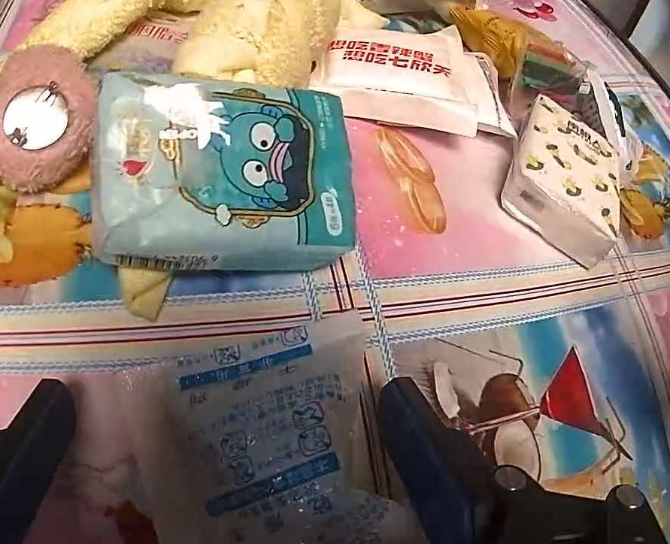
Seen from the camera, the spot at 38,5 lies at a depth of 198 millimeters.
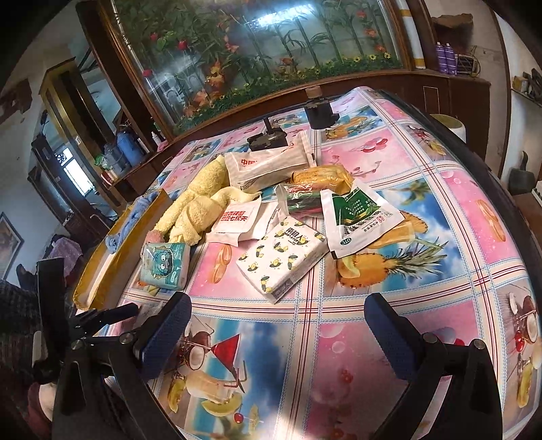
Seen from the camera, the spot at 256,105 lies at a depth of 1171 millimeters.
